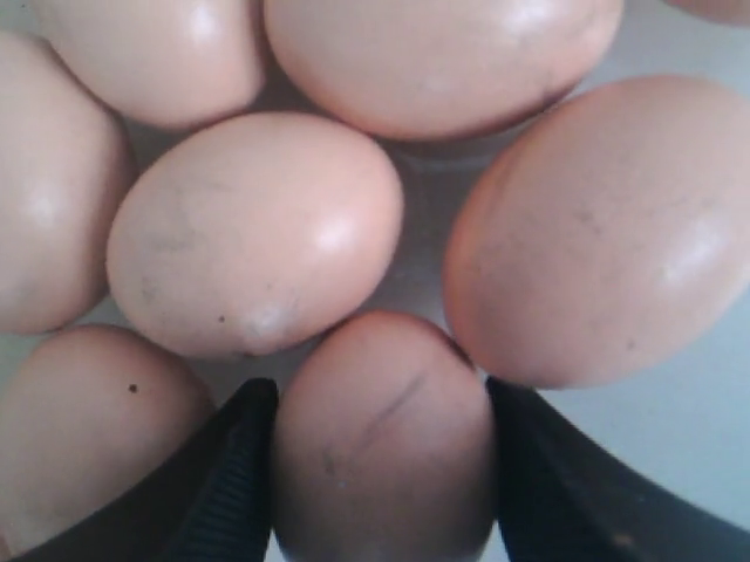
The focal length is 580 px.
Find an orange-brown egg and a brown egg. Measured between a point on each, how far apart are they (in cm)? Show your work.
Orange-brown egg: pixel (428, 69), depth ≈ 8.5 cm
Brown egg: pixel (600, 245), depth ≈ 8.1 cm
Difference across the image ≈ 3.5 cm
Depth difference = 8.5 − 8.1 = 0.4 cm
Distance = √(difference across the image² + depth difference²) = √(3.5² + 0.4²) = 3.5 cm
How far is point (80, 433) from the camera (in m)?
0.10
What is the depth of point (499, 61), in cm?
8.6
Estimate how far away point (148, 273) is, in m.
0.10
